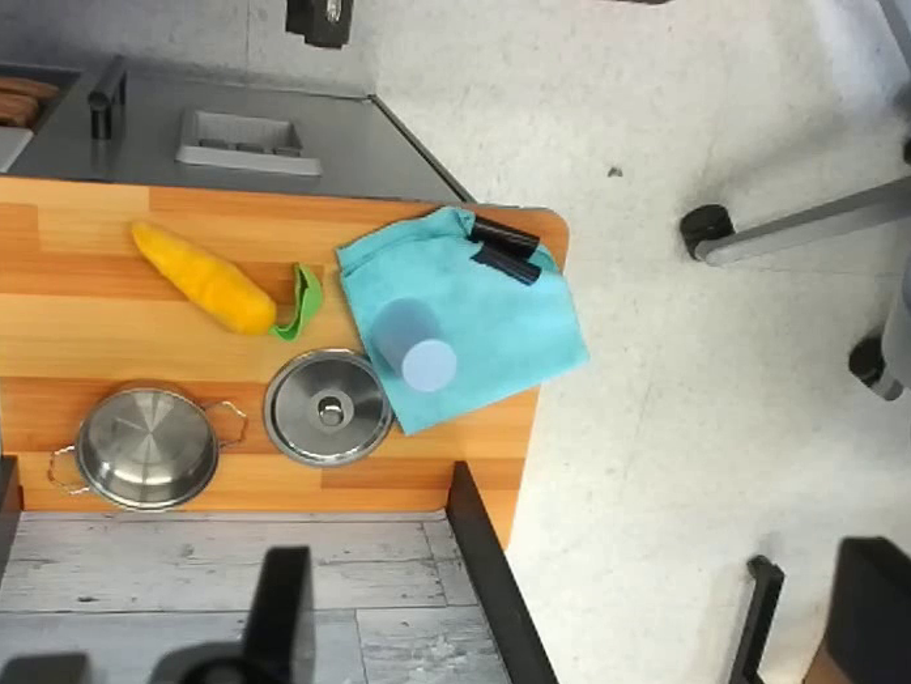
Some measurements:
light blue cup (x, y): column 414, row 343
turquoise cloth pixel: column 511, row 328
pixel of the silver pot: column 148, row 447
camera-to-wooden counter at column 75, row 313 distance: 64.7 cm.
